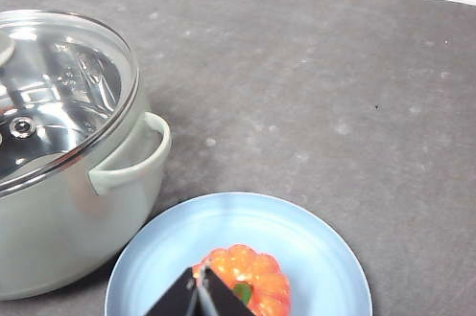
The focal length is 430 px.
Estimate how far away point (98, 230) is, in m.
0.329
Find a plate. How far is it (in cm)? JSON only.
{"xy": [325, 273], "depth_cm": 35.7}
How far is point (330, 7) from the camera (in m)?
0.654
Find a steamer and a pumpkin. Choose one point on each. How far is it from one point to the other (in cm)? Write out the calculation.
Steamer: pixel (29, 215), depth ≈ 28.2 cm
Pumpkin: pixel (260, 283), depth ≈ 29.9 cm
Difference in the image plane ≈ 16.0 cm
Depth difference = 29.9 − 28.2 = 1.7 cm
Total distance = √(difference in the image plane² + depth difference²) = √(16.0² + 1.7²) = 16.1 cm
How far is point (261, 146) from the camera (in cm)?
47.0
